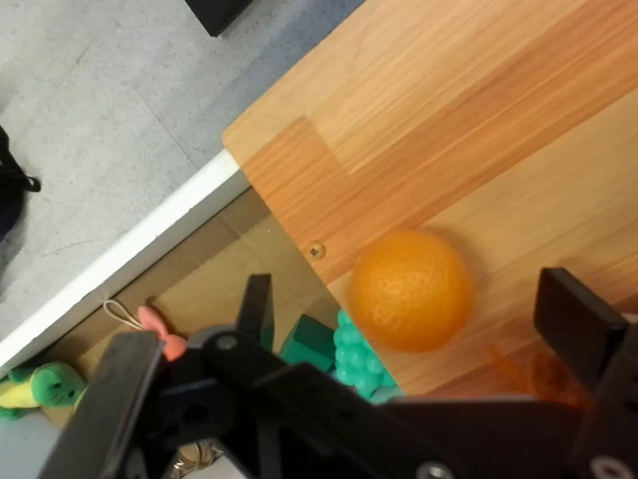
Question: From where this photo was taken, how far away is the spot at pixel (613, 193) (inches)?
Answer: About 6.1 in.

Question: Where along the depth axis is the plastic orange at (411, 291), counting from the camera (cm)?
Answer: 15.2 cm or so.

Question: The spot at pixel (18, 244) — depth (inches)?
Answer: The spot at pixel (18, 244) sits about 41.0 in away.

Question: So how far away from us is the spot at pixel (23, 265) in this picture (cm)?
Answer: Maybe 105.4 cm.

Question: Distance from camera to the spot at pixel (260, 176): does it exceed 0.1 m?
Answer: Yes

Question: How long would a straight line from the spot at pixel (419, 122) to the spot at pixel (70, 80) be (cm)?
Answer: They're about 89.7 cm apart.

